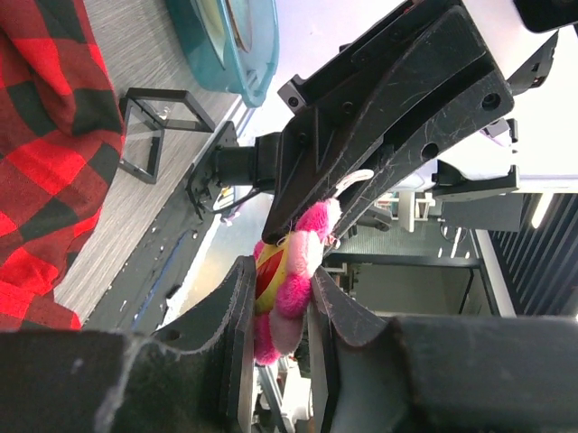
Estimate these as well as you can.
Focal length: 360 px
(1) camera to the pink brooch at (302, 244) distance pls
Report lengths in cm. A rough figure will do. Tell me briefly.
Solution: From where the picture was taken, the pink brooch at (302, 244) is about 13 cm away.
